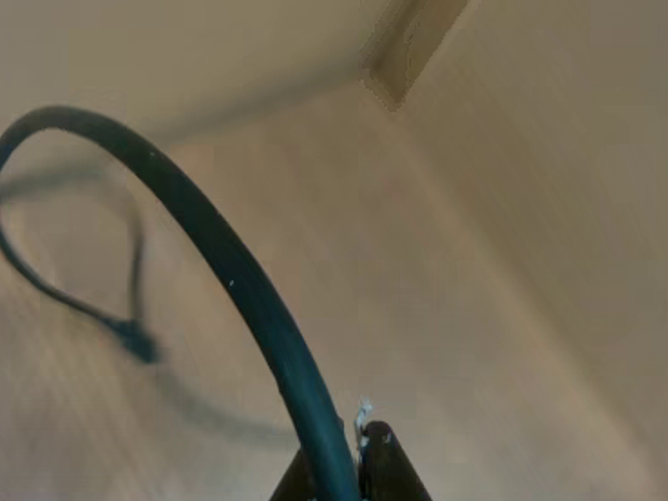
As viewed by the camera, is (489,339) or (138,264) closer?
(138,264)

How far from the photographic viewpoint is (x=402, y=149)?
614mm

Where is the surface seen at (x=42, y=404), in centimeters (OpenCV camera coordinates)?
(-20.5, 10.9, 42.5)

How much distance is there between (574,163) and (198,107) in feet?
1.123

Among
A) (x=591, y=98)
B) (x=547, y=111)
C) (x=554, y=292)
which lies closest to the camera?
(x=591, y=98)

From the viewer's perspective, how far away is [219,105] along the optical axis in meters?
0.562

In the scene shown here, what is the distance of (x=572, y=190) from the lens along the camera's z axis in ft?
1.678

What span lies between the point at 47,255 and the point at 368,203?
0.927 ft

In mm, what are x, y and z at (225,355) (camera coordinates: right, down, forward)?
(-86, 84, 476)

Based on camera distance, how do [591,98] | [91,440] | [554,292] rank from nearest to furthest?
[91,440] → [591,98] → [554,292]

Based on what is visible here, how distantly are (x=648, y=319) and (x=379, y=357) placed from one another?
0.782ft

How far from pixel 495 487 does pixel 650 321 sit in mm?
198

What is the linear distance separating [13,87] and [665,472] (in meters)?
0.643

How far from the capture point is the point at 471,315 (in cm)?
55.8

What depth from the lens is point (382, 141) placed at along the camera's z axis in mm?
609

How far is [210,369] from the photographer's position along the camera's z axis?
468mm

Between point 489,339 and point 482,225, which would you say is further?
point 482,225

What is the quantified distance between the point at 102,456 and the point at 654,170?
462 mm

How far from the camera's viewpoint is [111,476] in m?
0.420

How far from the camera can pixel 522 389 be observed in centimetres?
54.3

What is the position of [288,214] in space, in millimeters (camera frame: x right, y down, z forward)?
(-41, -33, 543)

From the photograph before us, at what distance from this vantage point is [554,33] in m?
0.463

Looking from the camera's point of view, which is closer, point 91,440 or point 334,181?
point 91,440
